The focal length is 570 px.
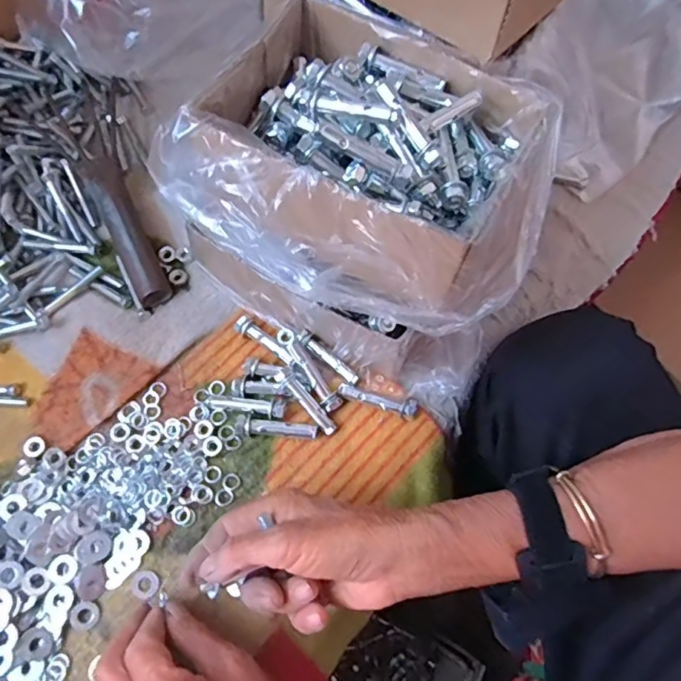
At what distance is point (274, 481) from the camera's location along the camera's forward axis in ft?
1.27

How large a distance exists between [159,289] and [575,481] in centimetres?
31.1

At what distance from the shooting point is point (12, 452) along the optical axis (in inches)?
15.39

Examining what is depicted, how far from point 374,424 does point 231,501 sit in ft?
0.37

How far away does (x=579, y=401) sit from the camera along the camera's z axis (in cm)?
37.7

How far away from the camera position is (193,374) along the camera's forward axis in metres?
0.42

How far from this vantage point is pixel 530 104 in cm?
32.8

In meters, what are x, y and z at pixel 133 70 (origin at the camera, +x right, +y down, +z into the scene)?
(-0.186, -0.242, 0.509)

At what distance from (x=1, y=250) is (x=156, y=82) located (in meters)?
0.21

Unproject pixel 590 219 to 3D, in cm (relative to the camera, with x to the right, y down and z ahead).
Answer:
(21.7, -10.4, 49.0)

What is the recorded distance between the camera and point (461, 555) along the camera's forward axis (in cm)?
30.4

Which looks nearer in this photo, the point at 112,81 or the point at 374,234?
the point at 374,234

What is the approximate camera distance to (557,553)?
0.996ft

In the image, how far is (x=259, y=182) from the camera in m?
0.29

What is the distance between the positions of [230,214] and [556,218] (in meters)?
0.30

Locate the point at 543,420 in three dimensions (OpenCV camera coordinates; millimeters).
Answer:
(134, 53, 374)

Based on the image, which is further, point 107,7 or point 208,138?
point 107,7

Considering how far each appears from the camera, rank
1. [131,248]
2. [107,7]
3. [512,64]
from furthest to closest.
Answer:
[107,7] > [131,248] > [512,64]

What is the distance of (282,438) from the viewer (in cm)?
40.0

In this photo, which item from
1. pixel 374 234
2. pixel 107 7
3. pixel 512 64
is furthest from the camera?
pixel 107 7

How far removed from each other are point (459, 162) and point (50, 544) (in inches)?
13.71

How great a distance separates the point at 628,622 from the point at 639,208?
339 millimetres

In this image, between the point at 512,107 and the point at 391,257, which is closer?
the point at 391,257
